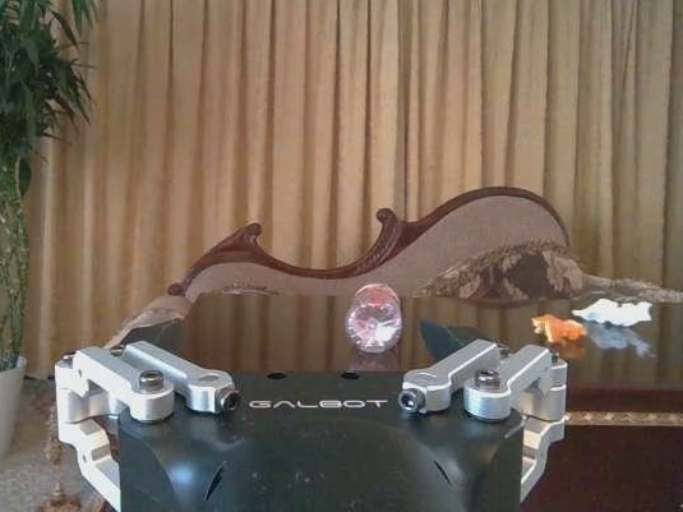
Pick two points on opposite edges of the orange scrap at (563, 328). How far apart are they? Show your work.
Actual span: about 6.3 cm
Edge pixels: (535, 328), (585, 328)
Apparent span = 585 - 535 = 50 px
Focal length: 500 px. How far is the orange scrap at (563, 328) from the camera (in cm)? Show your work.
Depth = focal length * actual span / apparent span = 500 * 6.3 / 50 = 63.0 cm
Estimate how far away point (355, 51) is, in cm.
263.2
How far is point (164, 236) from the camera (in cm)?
262.5
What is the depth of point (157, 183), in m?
2.611
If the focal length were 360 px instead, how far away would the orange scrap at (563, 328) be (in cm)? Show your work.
Depth = focal length * actual span / apparent span = 360 * 6.3 / 50 = 45.4 cm
